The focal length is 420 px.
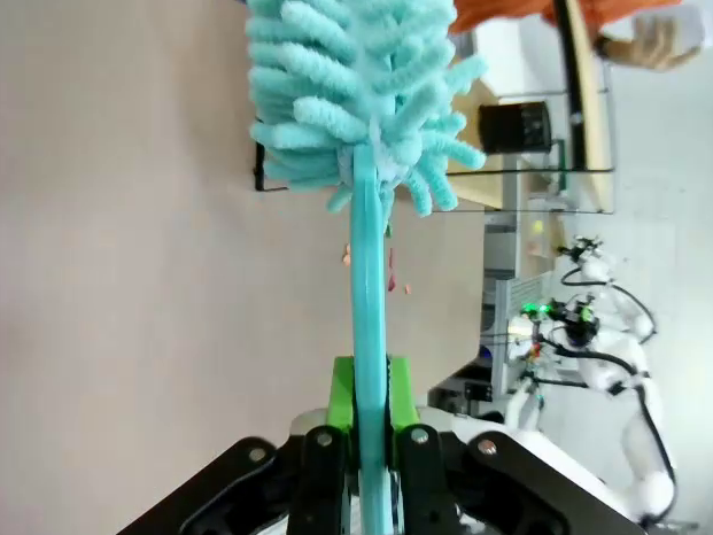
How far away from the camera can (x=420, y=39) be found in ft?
0.394

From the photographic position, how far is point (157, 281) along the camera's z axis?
363 millimetres

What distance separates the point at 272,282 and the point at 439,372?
553 mm

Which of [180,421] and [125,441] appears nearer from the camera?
[125,441]

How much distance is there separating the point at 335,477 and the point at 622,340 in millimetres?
1142

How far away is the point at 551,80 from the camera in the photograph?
2.573 meters

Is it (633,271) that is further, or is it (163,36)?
(633,271)

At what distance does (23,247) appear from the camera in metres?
0.254

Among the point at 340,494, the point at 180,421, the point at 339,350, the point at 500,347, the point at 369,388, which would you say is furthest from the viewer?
the point at 500,347

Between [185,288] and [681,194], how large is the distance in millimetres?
3748

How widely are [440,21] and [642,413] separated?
1.062 meters

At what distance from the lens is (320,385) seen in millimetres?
566

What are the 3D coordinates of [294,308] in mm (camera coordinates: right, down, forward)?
(-78, 51, 518)

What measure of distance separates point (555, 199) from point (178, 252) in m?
2.489

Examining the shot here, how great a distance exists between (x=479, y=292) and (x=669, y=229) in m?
2.874

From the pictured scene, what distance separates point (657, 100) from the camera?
2.707 meters

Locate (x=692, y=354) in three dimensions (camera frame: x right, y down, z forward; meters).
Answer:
(2.877, 0.730, 2.677)

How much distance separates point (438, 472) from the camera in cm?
9.0

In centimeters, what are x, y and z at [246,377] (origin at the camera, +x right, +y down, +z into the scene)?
(-12.7, 12.6, 45.7)

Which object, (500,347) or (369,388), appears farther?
(500,347)

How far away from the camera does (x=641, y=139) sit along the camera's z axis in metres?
2.860

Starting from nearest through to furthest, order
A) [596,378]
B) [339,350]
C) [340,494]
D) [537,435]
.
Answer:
1. [340,494]
2. [339,350]
3. [537,435]
4. [596,378]

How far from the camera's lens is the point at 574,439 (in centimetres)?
333.9
